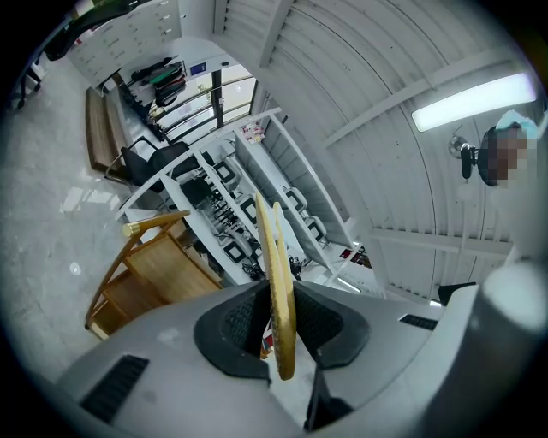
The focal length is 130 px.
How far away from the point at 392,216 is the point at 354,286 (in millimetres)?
3888

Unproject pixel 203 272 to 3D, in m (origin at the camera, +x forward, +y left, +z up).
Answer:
(0.549, 0.356, -0.257)

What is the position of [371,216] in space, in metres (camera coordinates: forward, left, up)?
(2.242, -1.849, 0.064)

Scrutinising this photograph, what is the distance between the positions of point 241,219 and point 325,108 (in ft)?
6.63

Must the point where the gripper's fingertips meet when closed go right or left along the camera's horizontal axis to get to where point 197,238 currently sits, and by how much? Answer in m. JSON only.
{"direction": "left", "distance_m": 0.814}

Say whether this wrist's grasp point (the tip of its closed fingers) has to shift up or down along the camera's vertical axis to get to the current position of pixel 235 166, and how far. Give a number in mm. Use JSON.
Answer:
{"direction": "up", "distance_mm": 611}

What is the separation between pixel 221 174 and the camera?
4.029ft

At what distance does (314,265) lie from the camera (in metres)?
1.86

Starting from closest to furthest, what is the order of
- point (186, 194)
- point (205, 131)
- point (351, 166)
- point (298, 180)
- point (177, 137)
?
point (186, 194) → point (298, 180) → point (351, 166) → point (177, 137) → point (205, 131)

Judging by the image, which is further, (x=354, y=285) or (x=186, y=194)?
(x=354, y=285)

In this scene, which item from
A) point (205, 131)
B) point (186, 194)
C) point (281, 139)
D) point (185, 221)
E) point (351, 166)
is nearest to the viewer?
point (185, 221)

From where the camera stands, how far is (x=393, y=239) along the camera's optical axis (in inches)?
70.88

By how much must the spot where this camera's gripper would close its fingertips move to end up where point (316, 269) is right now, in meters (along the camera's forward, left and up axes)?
(1.713, -0.571, -0.692)

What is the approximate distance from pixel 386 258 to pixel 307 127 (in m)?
3.29

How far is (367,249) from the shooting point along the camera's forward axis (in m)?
2.44

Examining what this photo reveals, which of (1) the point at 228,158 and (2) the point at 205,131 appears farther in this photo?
(2) the point at 205,131

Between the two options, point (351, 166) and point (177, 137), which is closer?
point (351, 166)

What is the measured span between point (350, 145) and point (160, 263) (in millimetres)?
2434

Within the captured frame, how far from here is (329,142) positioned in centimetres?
176.6

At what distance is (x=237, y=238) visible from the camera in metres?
1.27

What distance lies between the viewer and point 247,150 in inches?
43.88

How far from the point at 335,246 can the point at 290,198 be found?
119.2cm

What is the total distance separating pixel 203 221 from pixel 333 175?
2.10 metres

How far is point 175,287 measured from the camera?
13.23 inches

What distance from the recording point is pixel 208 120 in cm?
452.5

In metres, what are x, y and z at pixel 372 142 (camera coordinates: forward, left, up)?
(1.398, -1.300, 1.061)

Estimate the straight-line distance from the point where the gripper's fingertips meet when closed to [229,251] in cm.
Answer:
126.5
